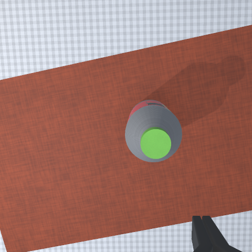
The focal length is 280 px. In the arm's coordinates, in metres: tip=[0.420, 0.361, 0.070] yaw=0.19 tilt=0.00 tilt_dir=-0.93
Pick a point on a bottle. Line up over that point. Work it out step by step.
Bottle: pixel (154, 135)
Going straight down, the gripper lands at: (169, 150)
Error right in the image ≈ -0.018 m
Error up in the image ≈ 0.023 m
Image right, in the arm's axes = (cos(yaw), sin(yaw)) = (cos(0.19), sin(0.19)) = (0.982, 0.189)
Image up, in the arm's axes = (-sin(yaw), cos(yaw)) = (-0.189, 0.982)
Move = error right × image right + error up × image up = -0.018 × (0.982, 0.189) + 0.023 × (-0.189, 0.982) = (-0.022, 0.019) m
Goal = tip + move = (0.420, 0.361) + (-0.022, 0.019) = (0.398, 0.380) m
Length of the move = √((-0.022)² + 0.019²) = 0.029 m
Lined up to begin with (within 0.02 m)? 0.029 ≥ 0.02, so no
